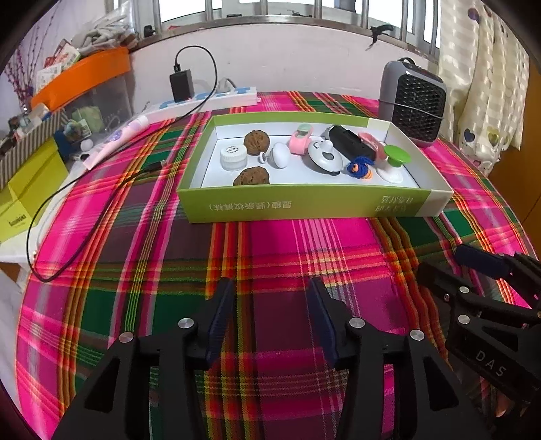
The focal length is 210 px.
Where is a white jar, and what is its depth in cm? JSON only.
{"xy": [233, 156], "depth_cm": 18.6}
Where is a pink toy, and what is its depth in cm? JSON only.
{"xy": [300, 141], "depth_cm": 20.3}
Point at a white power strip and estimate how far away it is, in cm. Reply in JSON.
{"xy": [213, 101], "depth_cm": 33.3}
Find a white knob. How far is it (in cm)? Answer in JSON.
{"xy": [280, 155], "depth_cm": 19.1}
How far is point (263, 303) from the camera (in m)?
0.120
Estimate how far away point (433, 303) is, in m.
0.110
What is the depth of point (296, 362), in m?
0.097
